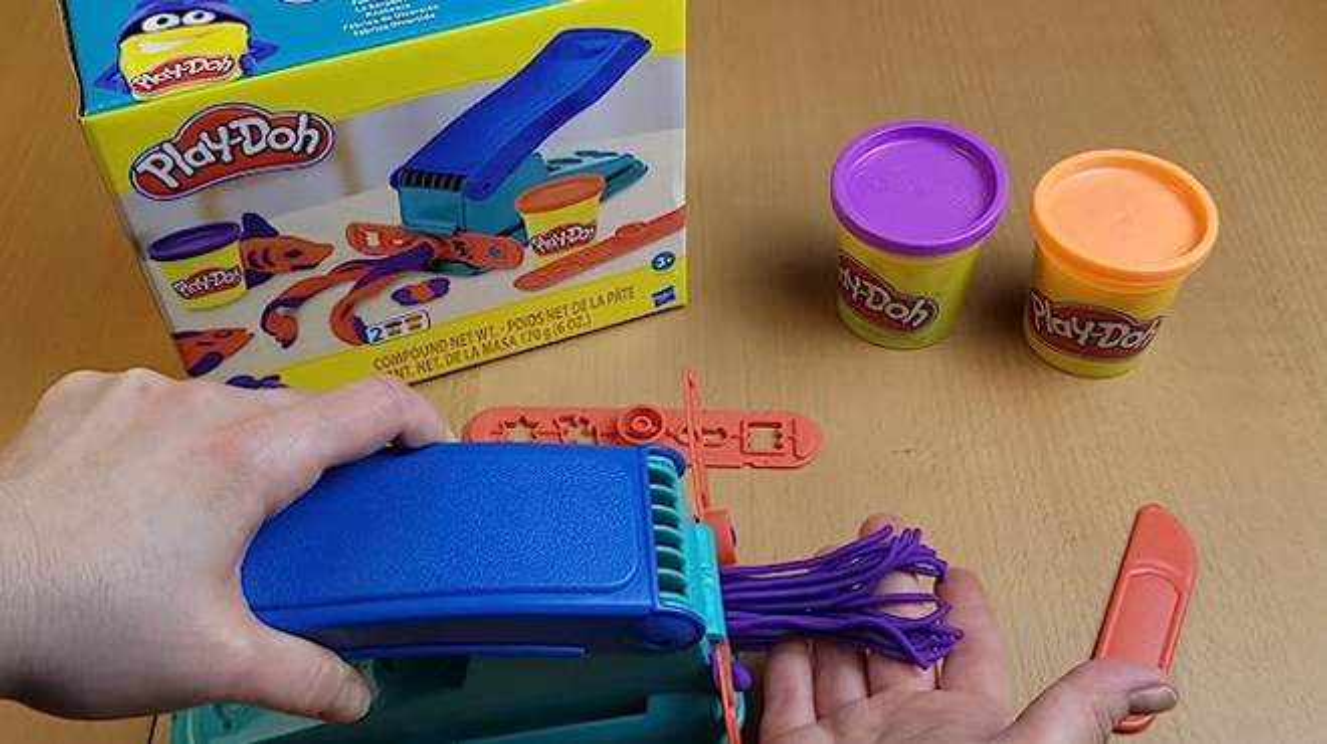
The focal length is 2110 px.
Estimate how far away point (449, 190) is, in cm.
72.3
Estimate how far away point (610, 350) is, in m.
0.805
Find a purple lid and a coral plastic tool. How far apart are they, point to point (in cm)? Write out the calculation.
Purple lid: at (919, 188), depth ≈ 77.6 cm
Coral plastic tool: at (664, 431), depth ≈ 77.5 cm
Difference in the image plane ≈ 13.0 cm
Depth difference = 77.6 - 77.5 = 0.1 cm
Straight-line distance = √(difference in the image plane² + depth difference²) = √(13.0² + 0.1²) = 13.0 cm
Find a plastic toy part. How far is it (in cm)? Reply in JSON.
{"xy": [469, 513], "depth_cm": 63.8}
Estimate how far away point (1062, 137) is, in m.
0.862
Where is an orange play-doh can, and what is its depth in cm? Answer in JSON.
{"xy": [1112, 258], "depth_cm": 75.2}
